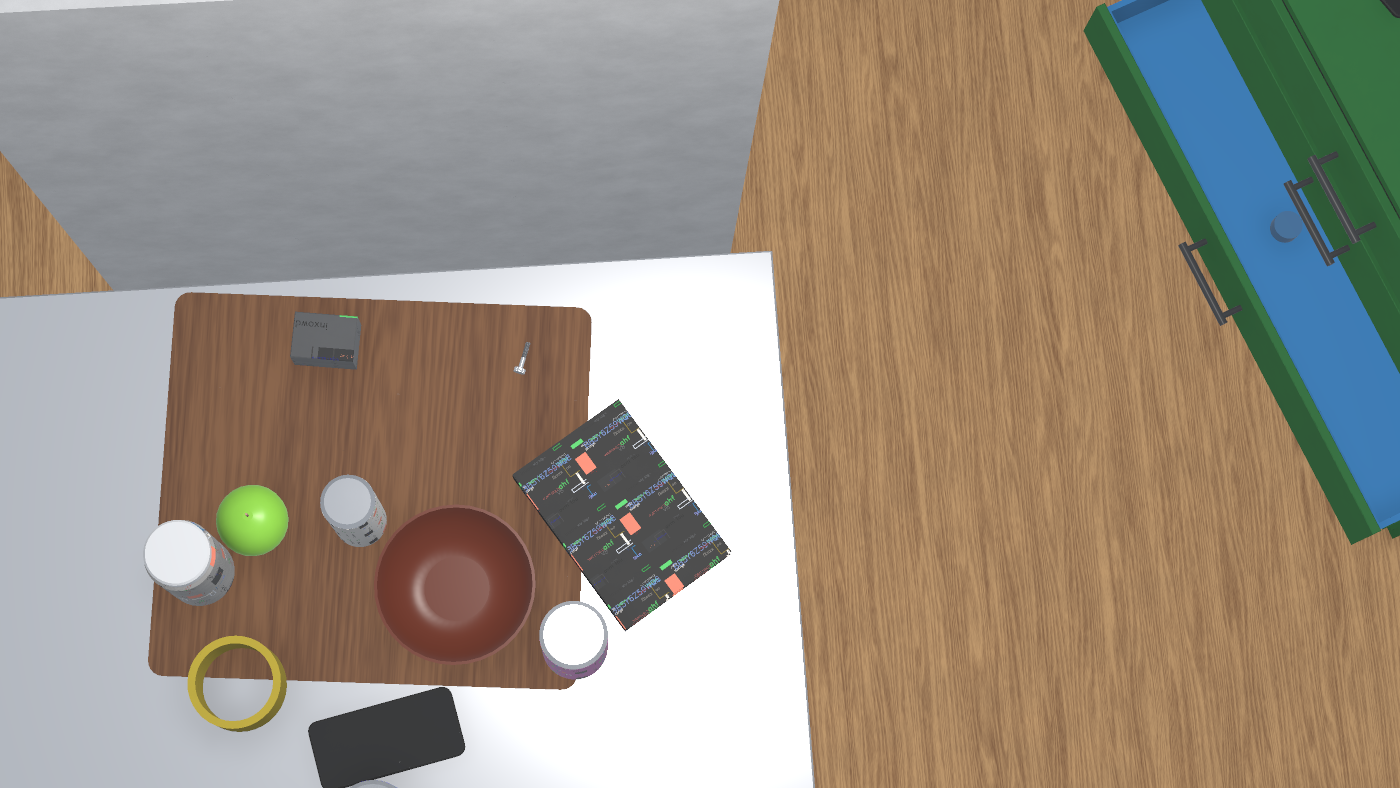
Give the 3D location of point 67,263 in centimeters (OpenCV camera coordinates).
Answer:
(-87.2, -18.0, 343.5)

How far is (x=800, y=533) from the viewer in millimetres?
3399

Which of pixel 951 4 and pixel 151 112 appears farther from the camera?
pixel 951 4

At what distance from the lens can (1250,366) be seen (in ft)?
11.38

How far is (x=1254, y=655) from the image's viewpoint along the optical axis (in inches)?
133.41

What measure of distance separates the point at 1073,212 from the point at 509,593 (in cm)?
130.9

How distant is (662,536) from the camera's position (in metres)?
2.51

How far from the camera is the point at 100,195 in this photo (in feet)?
9.62

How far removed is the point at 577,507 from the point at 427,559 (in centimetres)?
16.1

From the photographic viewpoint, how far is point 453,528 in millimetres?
2513

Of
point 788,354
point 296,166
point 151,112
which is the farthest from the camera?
point 788,354

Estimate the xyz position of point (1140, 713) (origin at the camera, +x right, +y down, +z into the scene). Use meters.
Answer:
(0.595, 0.432, 3.367)

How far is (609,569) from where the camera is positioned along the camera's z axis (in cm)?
250.3

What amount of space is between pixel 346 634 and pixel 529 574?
19.5 cm

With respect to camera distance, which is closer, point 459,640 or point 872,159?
point 459,640

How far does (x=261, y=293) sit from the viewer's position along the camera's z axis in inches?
101.17

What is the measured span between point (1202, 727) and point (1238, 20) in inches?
37.42
